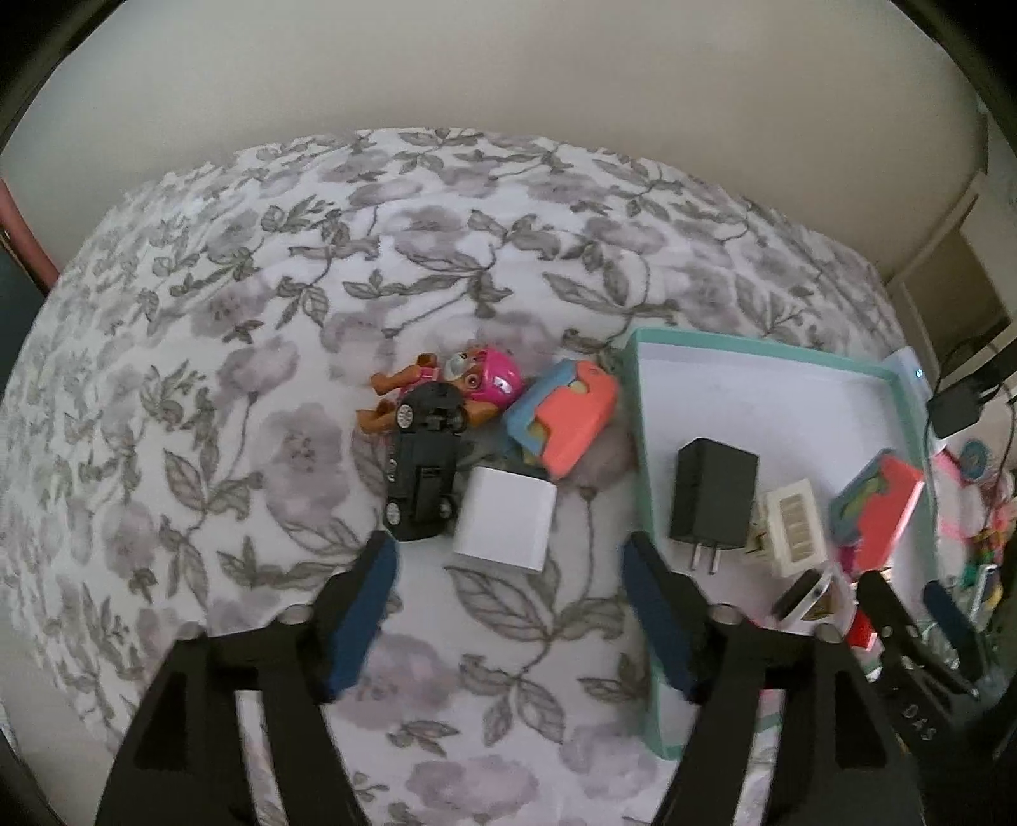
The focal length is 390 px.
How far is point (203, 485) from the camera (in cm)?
19.0
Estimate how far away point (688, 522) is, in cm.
17.5
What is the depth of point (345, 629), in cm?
6.9
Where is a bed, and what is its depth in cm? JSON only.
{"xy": [255, 382], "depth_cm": 21.6}
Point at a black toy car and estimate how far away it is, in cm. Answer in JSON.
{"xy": [423, 471], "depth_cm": 17.0}
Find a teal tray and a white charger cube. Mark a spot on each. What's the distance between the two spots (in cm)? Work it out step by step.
Teal tray: at (642, 445), depth ≈ 18.3 cm
White charger cube: at (506, 528), depth ≈ 16.8 cm
Difference across the image ≈ 7.6 cm
Depth difference = 18.3 − 16.8 = 1.5 cm
Distance = √(difference across the image² + depth difference²) = √(7.6² + 1.5²) = 7.7 cm
